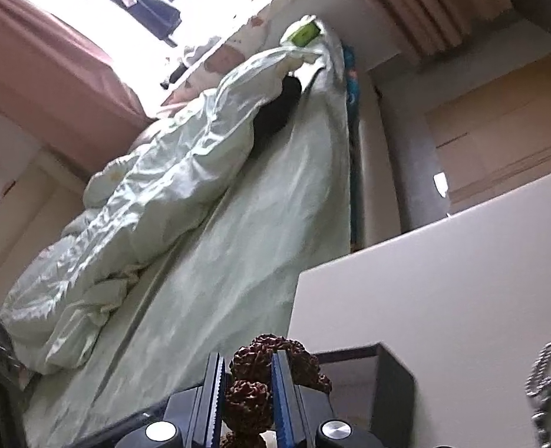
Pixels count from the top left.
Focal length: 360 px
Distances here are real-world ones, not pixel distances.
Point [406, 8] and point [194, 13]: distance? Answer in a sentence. From point [406, 8] to point [194, 13] it is 1746 mm.
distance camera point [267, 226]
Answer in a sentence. The photo places point [267, 226] at a depth of 533 mm.
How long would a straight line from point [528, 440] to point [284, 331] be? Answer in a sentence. As the crow flies, point [528, 440] to point [284, 331] is 264 mm.
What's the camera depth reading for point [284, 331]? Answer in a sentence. The depth of point [284, 331] is 366 mm.
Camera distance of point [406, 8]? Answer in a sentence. Point [406, 8] sits 1256 mm from the camera.
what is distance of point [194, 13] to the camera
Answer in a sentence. From where the picture was taken, point [194, 13] is about 2387 mm away.
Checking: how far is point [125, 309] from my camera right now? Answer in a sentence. From where the picture was taken, point [125, 309] is about 777 mm away.
